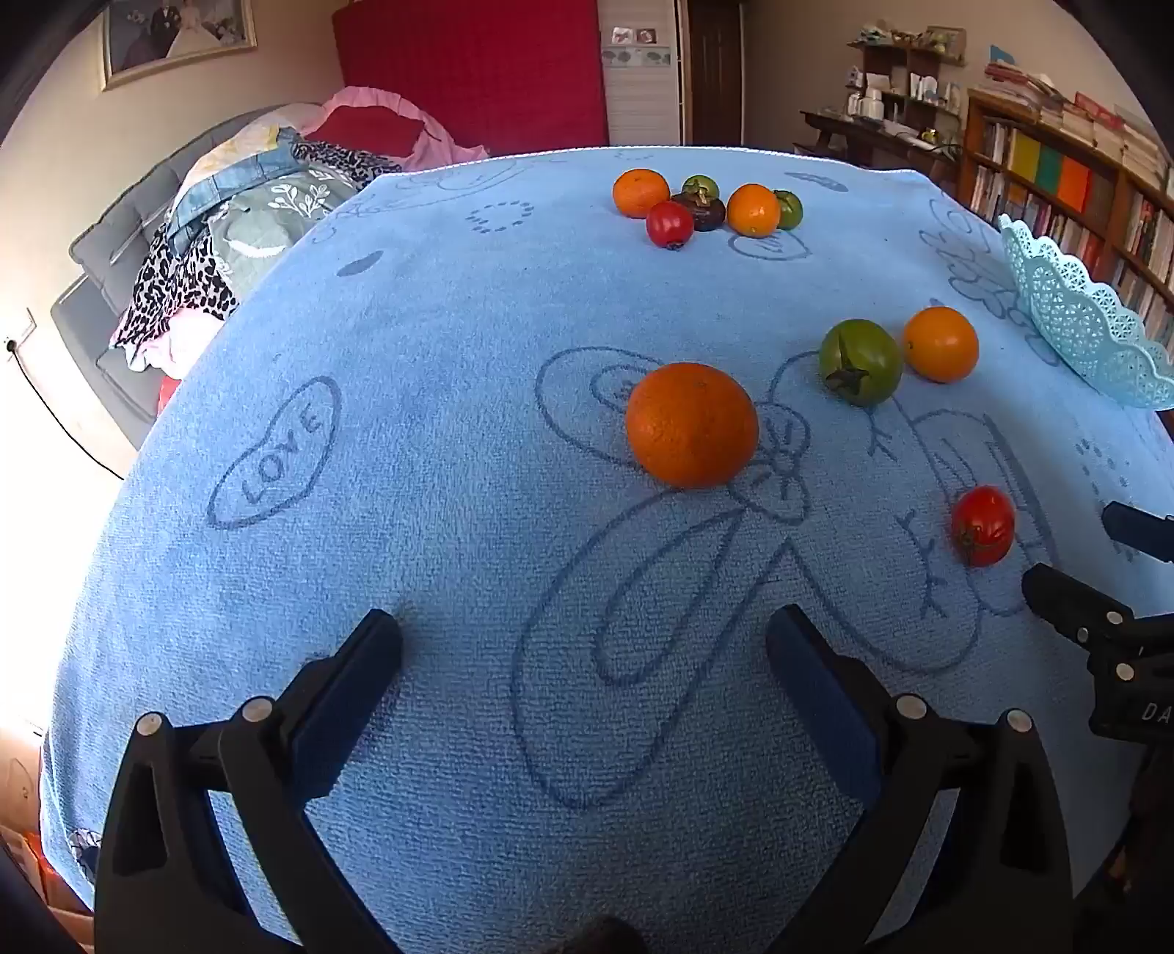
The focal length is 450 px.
**To swap the places of the smooth orange fruit at (941, 343) and the big orange at (691, 423), which way in the image must the big orange at (691, 423) move, left or right? Format: JSON**
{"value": "right"}

**If we cropped this photo down to only its right half, would the green tomato at (859, 361) still be in it? Format: JSON**
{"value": "yes"}

**Tallying items from right to left across the image, does the smooth orange fruit at (941, 343) get tallied before the big orange at (691, 423)? Format: JSON**
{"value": "yes"}

